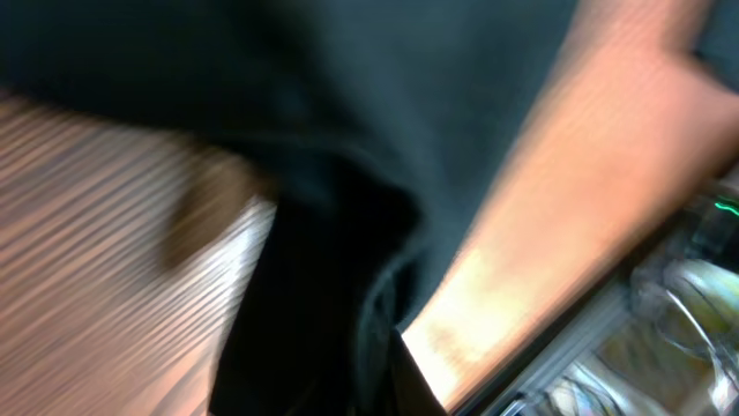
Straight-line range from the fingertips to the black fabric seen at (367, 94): 9.5 cm.
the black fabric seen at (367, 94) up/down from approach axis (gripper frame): 4.8 cm up.
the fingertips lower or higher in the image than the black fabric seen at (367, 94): Lower.
